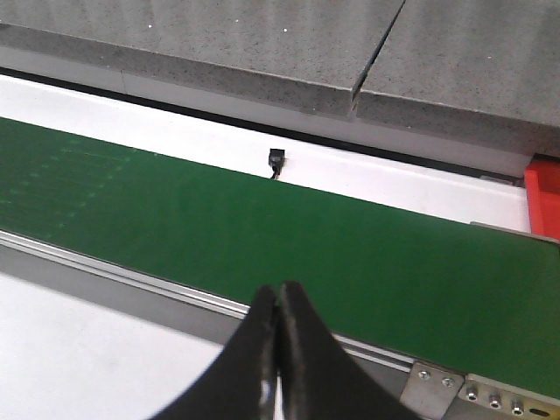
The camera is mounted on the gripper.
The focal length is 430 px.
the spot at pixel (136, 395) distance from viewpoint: 346 millimetres.
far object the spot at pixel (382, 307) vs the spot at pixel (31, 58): The spot at pixel (31, 58).
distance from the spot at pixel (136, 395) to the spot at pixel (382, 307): 207 millimetres.
